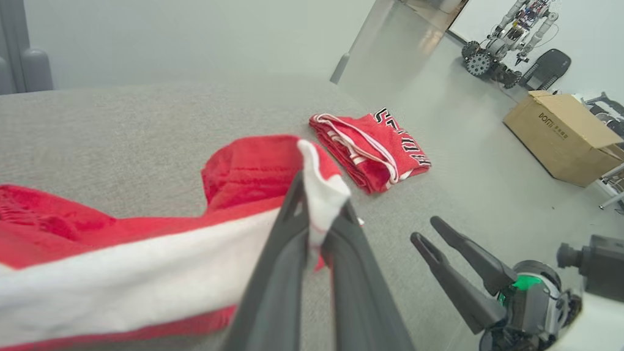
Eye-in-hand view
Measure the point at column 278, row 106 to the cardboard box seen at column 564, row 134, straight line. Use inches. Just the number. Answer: 82.9
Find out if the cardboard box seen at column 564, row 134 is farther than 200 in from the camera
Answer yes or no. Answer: no
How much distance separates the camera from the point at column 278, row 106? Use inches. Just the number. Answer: 18.8
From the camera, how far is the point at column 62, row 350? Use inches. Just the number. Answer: 7.2
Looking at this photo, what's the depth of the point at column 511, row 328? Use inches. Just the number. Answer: 8.6
